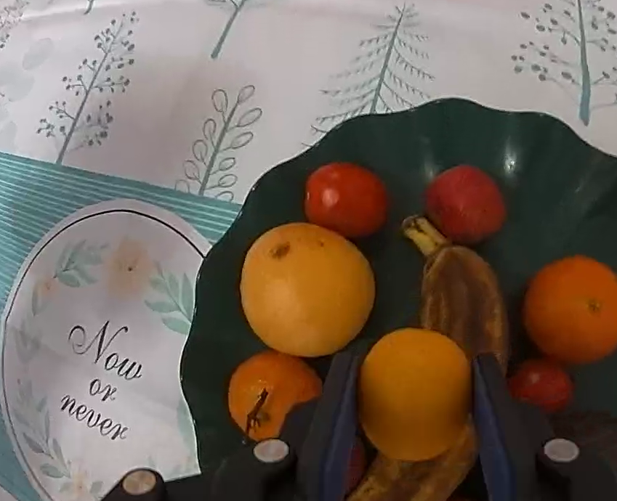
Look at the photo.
Measured from the camera, the spot at pixel [118, 27] is 29.6 cm away.
Measured from the camera, the spot at pixel [448, 225] sits behind the spot at pixel [570, 472] by 11.6 cm.
The direct distance between the spot at pixel [258, 102] and the spot at pixel [448, 225] works out to 13.4 cm.
When the spot at pixel [344, 403] and the spot at pixel [258, 102] are compared by distance to the camera, the closer is the spot at pixel [344, 403].
The distance between the camera and the spot at pixel [92, 139] comes out to 27.1 cm.
